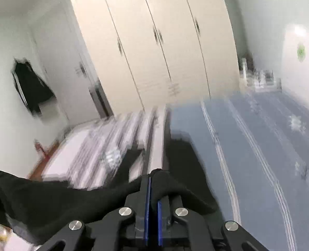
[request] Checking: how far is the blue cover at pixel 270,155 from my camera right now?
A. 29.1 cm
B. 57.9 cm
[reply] B
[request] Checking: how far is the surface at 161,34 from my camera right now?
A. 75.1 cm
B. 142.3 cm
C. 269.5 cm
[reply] B
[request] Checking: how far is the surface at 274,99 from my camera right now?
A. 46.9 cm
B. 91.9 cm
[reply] B
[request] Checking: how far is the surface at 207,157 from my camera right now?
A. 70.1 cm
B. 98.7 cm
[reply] A
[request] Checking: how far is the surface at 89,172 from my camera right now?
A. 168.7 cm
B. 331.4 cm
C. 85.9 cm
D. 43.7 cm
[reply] C
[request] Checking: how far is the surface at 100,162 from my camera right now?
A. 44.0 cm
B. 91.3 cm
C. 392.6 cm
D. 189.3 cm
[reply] B
